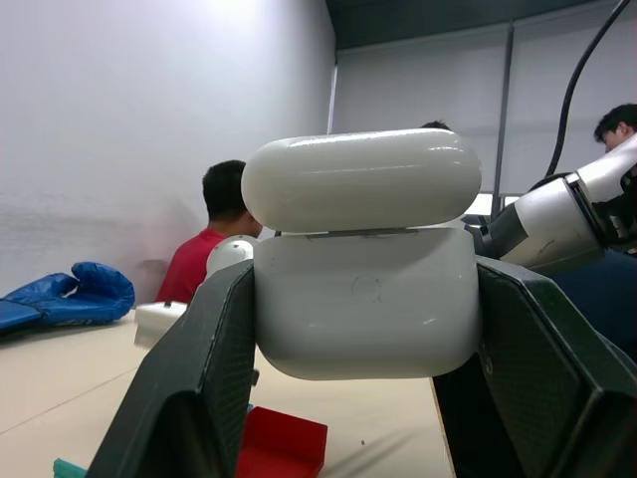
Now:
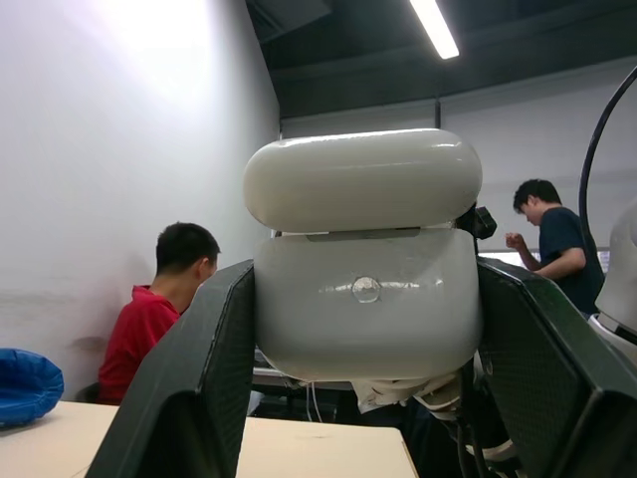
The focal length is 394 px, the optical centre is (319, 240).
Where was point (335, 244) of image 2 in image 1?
moved
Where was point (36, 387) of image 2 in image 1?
[113, 295]
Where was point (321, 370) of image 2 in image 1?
on the gripper
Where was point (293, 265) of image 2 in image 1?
moved
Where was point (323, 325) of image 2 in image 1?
moved
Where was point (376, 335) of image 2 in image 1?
moved
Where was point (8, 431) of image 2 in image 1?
[94, 328]
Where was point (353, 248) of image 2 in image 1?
moved
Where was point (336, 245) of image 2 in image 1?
moved
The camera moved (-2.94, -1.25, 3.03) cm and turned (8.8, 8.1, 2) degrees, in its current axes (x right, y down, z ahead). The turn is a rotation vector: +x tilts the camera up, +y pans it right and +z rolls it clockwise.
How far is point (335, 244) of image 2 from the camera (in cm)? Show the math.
Same point in image 1: it moved, so can't triangulate
Depth by eye: about 9.3 cm
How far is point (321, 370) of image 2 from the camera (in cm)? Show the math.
Same point in image 1: it moves with the camera, so can't triangulate
Depth by eye: about 8.8 cm
